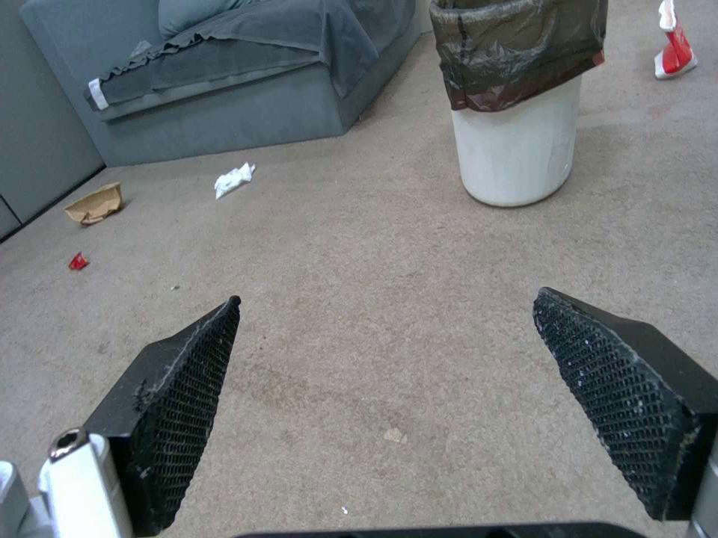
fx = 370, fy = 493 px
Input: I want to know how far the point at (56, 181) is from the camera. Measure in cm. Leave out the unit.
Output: 162.7
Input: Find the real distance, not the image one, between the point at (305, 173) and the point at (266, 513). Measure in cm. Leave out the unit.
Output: 73.0
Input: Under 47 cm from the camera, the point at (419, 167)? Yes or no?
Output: No.
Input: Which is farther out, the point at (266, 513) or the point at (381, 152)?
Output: point at (381, 152)
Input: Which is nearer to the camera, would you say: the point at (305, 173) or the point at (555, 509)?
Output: point at (555, 509)
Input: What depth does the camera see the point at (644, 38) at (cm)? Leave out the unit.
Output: 93.9
